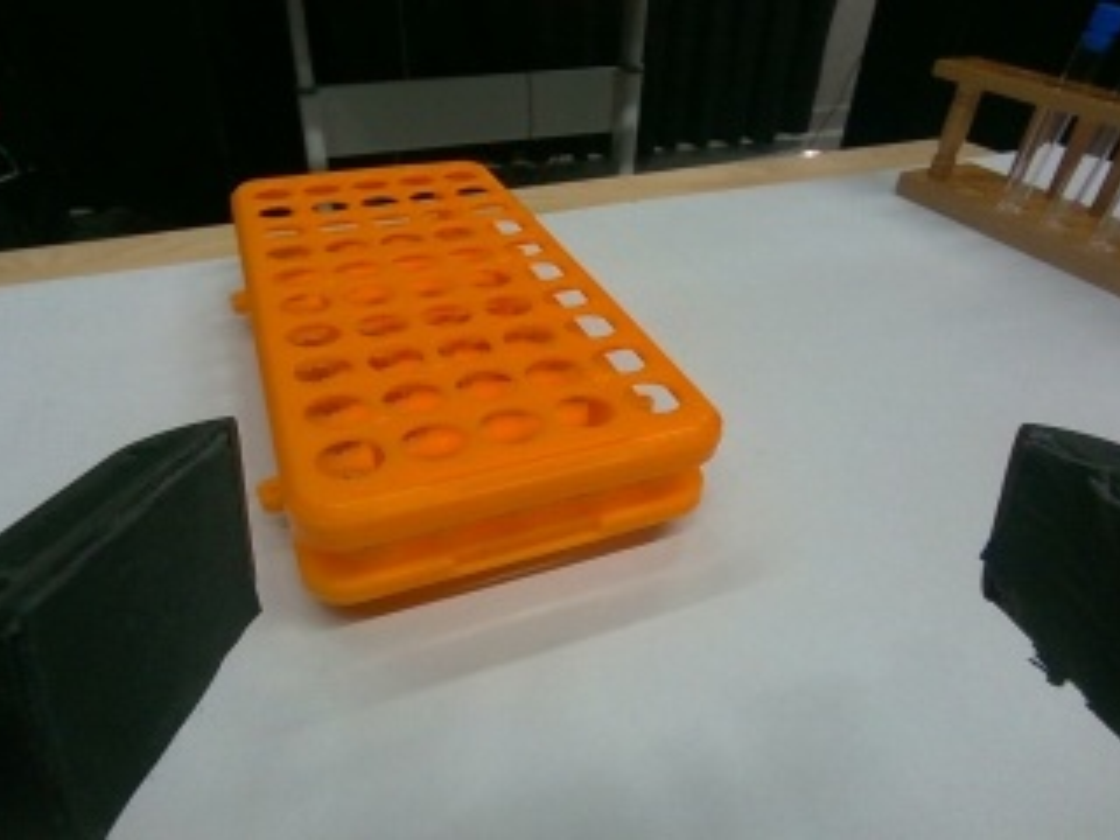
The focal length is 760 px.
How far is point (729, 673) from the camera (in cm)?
21.0
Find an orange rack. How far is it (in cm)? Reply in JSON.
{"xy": [460, 397], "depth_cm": 22.7}
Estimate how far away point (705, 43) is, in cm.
232.7
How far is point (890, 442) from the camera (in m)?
0.296
